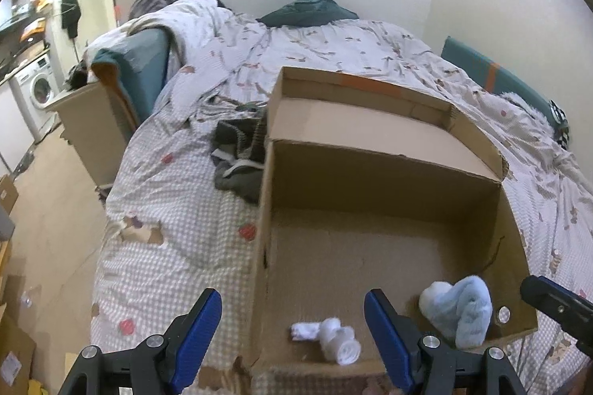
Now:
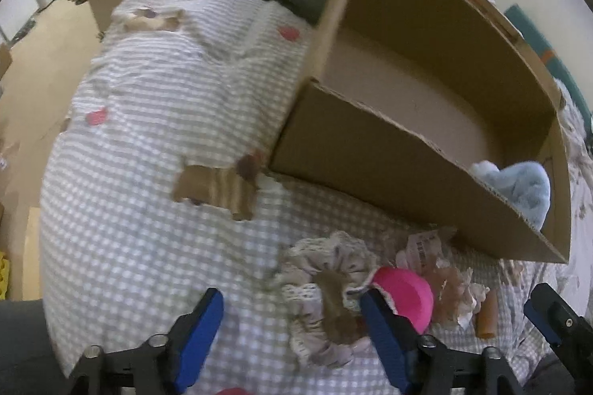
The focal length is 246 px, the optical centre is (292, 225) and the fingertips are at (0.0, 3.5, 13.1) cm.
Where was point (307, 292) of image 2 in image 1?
out of view
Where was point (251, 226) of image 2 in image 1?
out of view
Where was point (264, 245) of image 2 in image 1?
out of view
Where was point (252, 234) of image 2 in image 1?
out of view
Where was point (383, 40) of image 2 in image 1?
[321, 208]
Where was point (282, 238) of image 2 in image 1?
out of view
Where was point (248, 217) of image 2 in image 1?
out of view
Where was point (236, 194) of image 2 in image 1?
[237, 385]
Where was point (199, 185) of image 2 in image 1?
[214, 378]
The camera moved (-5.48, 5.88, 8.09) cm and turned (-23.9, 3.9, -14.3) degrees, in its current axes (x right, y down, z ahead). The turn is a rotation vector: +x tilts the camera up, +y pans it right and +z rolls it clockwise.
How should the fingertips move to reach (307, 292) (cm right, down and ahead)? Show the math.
In image 1: out of view, so can't triangulate
Depth by eye ≈ 11.3 cm
Right of the camera = (x - centre x) × depth / focal length = (307 - 292) × 11.3 / 246 = 0.7 cm
Down from the camera = (y - centre y) × depth / focal length = (292 - 225) × 11.3 / 246 = 3.1 cm
Offset = (right, down, depth) - fingertips = (0.7, 3.1, 11.3) - (0.0, 3.5, 13.1) = (0.7, -0.4, -1.8) cm
Between the fingers? yes
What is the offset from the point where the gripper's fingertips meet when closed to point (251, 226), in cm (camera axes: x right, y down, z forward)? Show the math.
In image 1: out of view, so can't triangulate
Depth by eye ≈ 13.9 cm
Right of the camera = (x - centre x) × depth / focal length = (251 - 292) × 13.9 / 246 = -2.3 cm
Down from the camera = (y - centre y) × depth / focal length = (226 - 225) × 13.9 / 246 = 0.1 cm
Offset = (right, down, depth) - fingertips = (-2.3, 0.1, 13.9) - (0.0, 3.5, 13.1) = (-2.3, -3.4, 0.8) cm
Between the fingers? no
